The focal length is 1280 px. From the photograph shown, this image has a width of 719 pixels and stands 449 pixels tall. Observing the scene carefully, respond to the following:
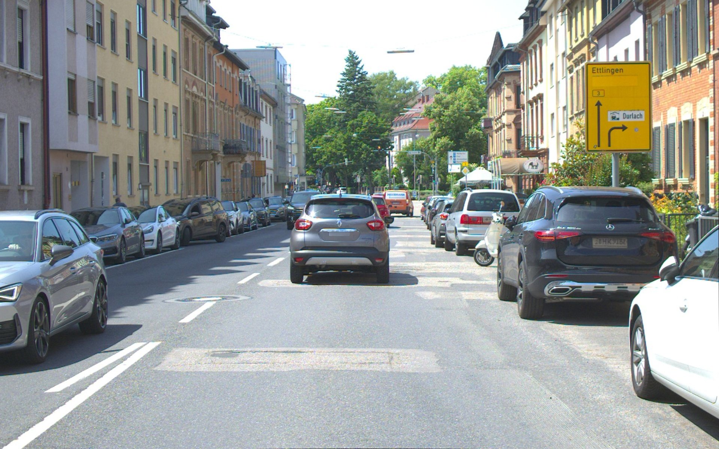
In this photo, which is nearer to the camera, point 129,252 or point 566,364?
point 566,364

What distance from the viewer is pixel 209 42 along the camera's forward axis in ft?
236

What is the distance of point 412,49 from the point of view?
205ft

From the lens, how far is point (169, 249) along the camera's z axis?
3713cm

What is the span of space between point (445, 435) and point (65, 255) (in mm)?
5970

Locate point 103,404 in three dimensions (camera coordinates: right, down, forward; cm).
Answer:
(-192, 139, 971)

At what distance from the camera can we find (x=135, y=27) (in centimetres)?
5183

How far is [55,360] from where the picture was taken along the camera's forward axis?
12.4 meters

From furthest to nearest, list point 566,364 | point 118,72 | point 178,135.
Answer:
1. point 178,135
2. point 118,72
3. point 566,364

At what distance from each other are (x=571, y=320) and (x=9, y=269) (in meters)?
7.02

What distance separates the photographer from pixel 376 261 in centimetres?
2151

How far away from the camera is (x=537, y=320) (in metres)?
15.8

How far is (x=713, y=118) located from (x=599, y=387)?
82.9 feet

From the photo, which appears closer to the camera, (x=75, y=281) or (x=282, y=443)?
(x=282, y=443)

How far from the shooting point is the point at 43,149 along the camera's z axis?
1503 inches

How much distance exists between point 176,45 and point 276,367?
52112 mm

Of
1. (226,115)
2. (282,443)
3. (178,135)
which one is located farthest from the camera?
(226,115)

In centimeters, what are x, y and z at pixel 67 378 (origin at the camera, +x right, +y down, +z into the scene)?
(-259, 140, 1146)

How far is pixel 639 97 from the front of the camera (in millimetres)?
28973

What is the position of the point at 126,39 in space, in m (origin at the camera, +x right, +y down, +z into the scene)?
(-9.09, -7.09, 50.62)

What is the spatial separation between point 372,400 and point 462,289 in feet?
37.5

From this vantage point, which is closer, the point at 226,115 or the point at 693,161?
the point at 693,161

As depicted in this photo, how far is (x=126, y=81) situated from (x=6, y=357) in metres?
39.3
